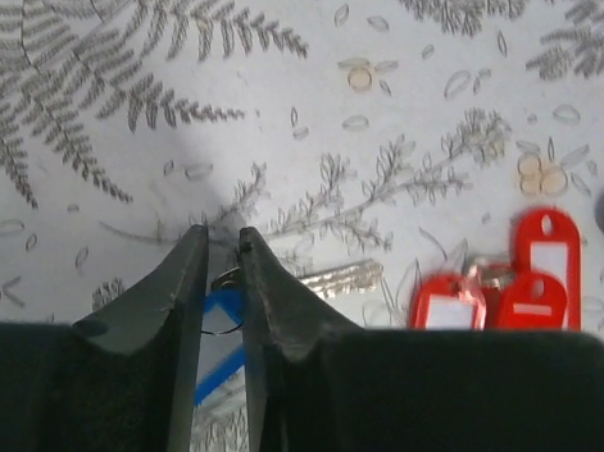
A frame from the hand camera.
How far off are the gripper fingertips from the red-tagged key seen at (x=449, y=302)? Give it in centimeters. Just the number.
7.5
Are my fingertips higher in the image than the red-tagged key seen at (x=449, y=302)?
yes
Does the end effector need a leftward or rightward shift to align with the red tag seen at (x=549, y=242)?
right
